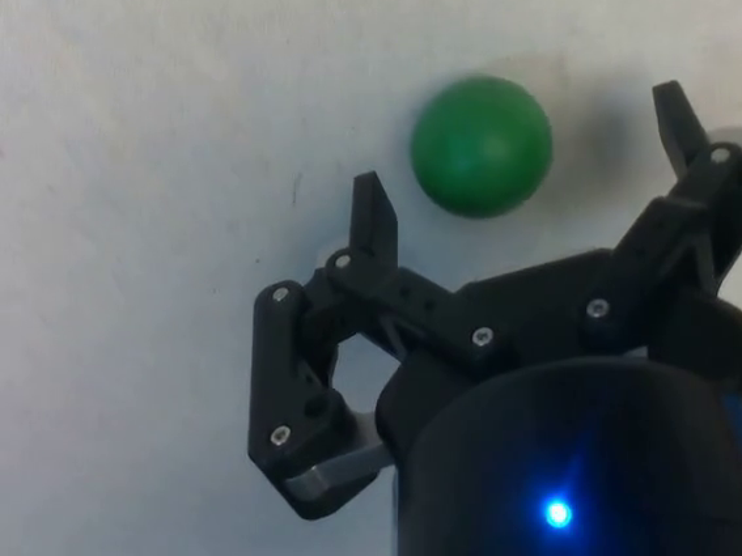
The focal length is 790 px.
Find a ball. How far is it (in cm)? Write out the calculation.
Position in the image: (480, 144)
Edge pixels: (411, 146), (551, 146)
Apparent size = 551 - 411 = 140 px
Actual size: about 4.2 cm
Depth = focal length * actual size / apparent size = 790 * 4.2 / 140 = 23.7 cm
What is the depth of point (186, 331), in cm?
31.6
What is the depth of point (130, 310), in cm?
30.7
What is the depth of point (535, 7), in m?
0.241
